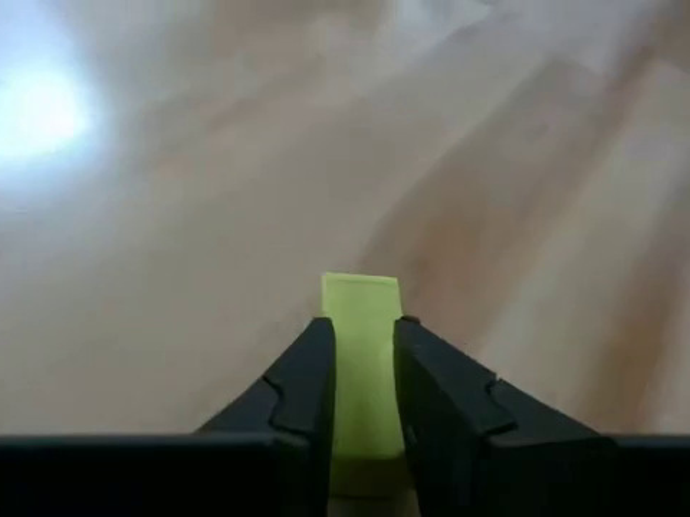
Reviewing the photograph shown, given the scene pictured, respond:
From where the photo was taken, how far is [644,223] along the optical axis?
0.18m

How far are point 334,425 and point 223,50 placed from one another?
174 mm

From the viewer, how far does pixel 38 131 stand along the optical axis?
0.15 metres

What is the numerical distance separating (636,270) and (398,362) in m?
0.12

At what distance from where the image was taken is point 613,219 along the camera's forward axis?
180 millimetres

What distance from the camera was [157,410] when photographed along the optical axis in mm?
103

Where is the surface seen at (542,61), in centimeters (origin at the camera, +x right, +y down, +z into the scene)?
(10.5, -10.5, 25.1)

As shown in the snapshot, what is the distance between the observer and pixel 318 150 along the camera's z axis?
170 mm

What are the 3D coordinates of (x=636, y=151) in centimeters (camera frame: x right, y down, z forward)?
(13.2, -4.8, 21.4)

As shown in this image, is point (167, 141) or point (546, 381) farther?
point (167, 141)

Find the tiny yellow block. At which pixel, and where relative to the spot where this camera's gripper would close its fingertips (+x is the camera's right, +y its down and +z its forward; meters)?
(361, 358), offset (-0.003, 0.001, -0.012)

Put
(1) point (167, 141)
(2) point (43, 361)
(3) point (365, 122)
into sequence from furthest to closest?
(3) point (365, 122), (1) point (167, 141), (2) point (43, 361)

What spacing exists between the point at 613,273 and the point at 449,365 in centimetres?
11.2

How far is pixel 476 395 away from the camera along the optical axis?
0.07 metres

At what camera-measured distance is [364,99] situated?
0.20 metres

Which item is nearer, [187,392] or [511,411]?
[511,411]

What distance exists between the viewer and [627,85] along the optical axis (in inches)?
10.00

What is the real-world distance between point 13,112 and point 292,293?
11.4cm
